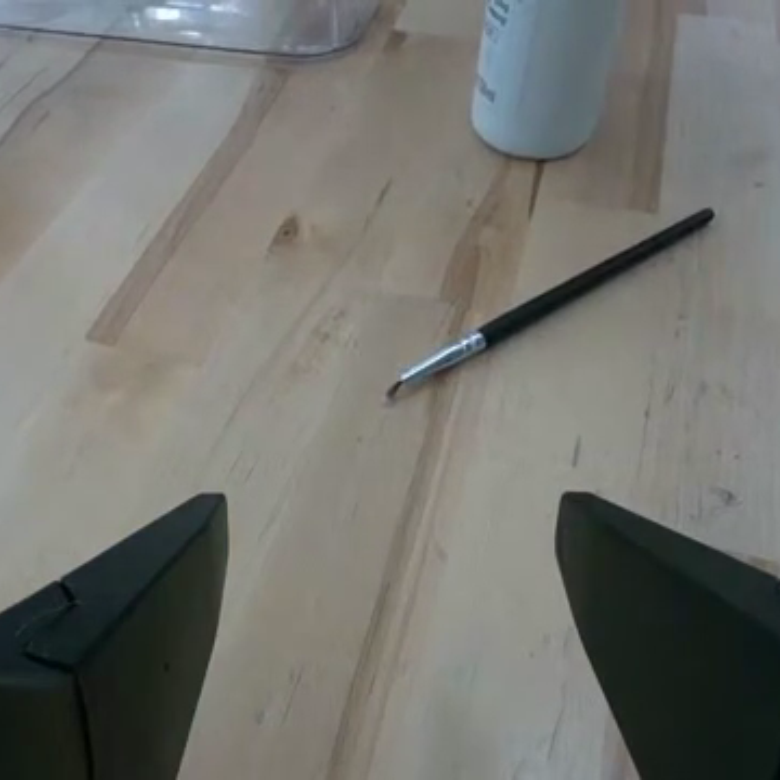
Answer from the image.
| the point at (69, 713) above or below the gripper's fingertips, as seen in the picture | below |
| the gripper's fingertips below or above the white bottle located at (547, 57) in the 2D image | below |
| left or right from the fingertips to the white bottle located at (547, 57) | right |
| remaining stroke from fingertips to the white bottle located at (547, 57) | 17 centimeters |
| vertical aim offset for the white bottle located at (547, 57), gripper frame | up 8 centimeters |
